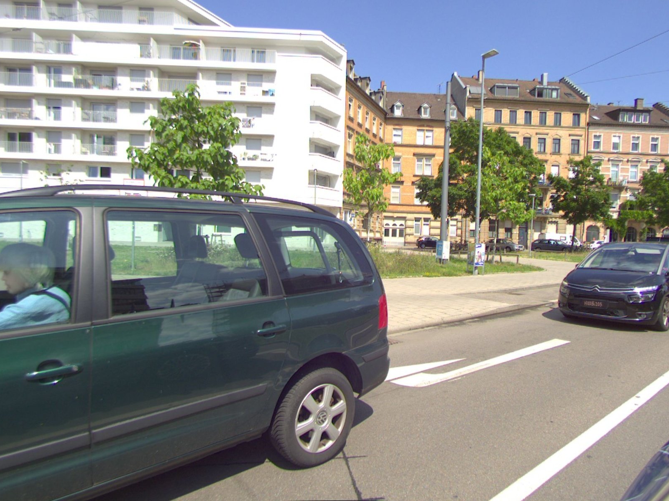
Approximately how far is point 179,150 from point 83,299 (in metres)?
10.3

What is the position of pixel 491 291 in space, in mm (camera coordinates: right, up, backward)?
(4762, -1203, -12524)

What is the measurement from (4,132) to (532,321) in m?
45.7

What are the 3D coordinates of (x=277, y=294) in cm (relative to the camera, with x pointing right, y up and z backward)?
(-58, -43, -425)

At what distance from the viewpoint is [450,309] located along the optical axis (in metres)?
8.85

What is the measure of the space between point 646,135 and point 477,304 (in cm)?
5944

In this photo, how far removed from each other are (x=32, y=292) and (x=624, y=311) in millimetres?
8736

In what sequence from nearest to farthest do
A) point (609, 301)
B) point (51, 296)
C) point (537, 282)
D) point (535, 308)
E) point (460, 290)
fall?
1. point (51, 296)
2. point (609, 301)
3. point (535, 308)
4. point (460, 290)
5. point (537, 282)

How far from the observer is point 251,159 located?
36311mm

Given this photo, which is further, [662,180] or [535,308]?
[662,180]

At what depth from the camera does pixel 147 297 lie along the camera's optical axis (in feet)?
11.9

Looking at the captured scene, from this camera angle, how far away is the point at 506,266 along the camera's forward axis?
2031cm

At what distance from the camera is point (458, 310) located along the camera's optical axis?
28.7ft

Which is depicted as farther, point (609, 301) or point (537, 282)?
point (537, 282)

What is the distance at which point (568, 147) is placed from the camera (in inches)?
2080

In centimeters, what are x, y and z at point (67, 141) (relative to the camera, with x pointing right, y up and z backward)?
(-2349, 928, -3678)

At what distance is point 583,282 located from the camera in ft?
26.3

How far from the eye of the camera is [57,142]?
121ft

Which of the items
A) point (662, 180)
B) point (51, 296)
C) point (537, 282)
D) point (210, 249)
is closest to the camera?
point (51, 296)

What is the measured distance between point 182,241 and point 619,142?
69.7 metres

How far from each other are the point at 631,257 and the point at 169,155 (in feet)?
41.0

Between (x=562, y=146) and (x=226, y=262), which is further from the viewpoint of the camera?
(x=562, y=146)

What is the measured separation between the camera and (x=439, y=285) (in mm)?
12593
